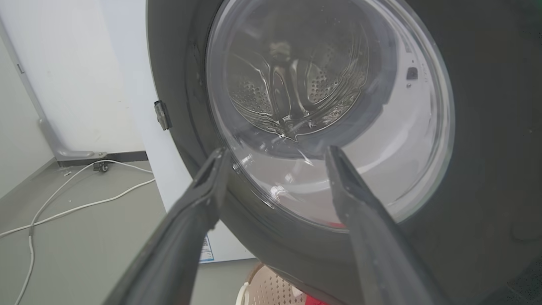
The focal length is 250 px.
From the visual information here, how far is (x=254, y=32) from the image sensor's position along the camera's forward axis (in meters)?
0.392

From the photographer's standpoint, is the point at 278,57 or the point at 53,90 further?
the point at 53,90

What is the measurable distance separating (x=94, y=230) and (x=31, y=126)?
1.822 feet

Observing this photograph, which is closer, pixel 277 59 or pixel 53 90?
pixel 277 59

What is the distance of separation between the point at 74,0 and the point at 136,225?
31.88 inches

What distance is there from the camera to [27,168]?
972 mm

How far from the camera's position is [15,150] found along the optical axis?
0.921 m

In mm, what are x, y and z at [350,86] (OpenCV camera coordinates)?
(156, -130, 469)

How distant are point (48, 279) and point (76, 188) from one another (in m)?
0.452

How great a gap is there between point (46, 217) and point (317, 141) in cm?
102.3

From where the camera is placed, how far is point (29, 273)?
698mm

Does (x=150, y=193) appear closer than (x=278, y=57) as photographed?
No

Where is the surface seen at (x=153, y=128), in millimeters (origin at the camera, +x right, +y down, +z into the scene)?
(-212, -44, 442)

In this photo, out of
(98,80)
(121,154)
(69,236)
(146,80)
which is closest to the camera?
(146,80)

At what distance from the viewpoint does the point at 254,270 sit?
48.1 centimetres

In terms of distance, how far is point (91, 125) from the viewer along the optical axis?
3.507 ft

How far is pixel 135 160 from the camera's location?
117.4 centimetres

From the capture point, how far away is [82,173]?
1.119 meters

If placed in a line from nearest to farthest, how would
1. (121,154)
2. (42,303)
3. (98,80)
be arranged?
(42,303) → (98,80) → (121,154)

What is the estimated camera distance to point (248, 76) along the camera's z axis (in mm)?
440

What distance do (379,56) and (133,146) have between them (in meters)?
1.103

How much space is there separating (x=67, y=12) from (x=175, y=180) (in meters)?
0.834

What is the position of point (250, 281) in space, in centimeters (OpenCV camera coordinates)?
(-4.0, 24.2, 46.8)
